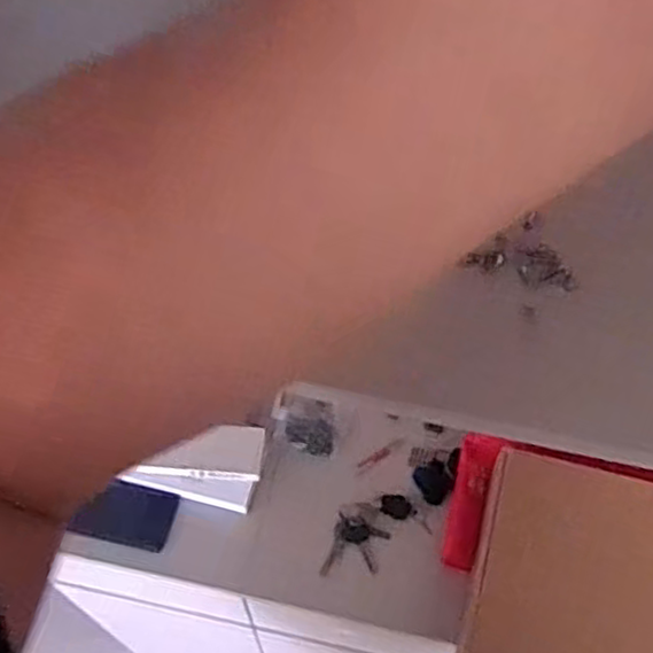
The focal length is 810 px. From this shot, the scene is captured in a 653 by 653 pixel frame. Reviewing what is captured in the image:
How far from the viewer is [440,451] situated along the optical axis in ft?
3.353

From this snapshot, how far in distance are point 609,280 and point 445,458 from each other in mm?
563

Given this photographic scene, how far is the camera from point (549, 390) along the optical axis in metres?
0.454

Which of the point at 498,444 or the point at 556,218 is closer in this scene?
the point at 556,218

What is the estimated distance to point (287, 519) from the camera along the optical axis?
3.229ft

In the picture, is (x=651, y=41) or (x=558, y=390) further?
(x=558, y=390)

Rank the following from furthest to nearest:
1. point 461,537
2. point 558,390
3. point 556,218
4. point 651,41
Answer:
1. point 461,537
2. point 556,218
3. point 558,390
4. point 651,41

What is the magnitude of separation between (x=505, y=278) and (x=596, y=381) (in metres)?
0.080

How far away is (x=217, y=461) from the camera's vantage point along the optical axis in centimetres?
98.4

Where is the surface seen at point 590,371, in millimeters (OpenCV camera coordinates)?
(151, 26, 460)

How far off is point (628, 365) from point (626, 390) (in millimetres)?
16

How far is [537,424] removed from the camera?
44.5 centimetres

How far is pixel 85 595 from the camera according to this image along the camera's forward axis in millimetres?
1085

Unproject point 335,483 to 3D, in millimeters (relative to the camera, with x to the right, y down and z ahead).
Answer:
(11, 198, 1001)

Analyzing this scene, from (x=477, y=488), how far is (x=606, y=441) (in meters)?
0.548

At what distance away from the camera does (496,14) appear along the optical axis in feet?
0.544

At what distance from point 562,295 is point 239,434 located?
590mm

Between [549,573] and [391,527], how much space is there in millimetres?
215

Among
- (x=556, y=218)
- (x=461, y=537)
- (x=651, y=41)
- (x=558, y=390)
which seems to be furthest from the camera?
(x=461, y=537)

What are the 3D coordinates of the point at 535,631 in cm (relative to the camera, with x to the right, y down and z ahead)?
(22.0, 32.2, 82.1)

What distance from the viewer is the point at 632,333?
1.540 feet

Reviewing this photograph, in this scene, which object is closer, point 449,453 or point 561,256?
point 561,256

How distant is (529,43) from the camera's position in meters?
0.169
